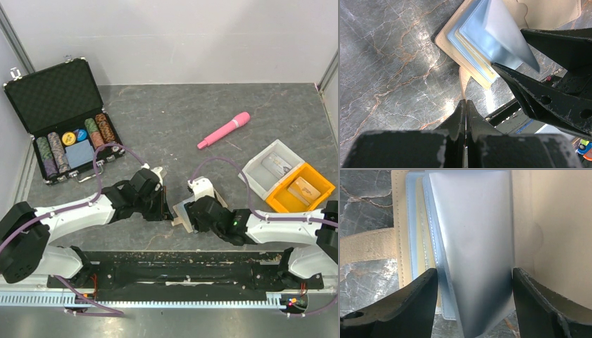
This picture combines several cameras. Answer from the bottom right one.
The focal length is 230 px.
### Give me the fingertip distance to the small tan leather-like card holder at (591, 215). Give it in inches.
3.3 inches

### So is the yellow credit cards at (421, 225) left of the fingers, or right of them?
left

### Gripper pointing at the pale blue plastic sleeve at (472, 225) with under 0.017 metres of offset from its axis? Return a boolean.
false

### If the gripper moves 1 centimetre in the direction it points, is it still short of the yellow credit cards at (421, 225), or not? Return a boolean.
true

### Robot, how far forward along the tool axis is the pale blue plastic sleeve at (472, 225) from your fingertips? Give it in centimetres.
1.2 centimetres

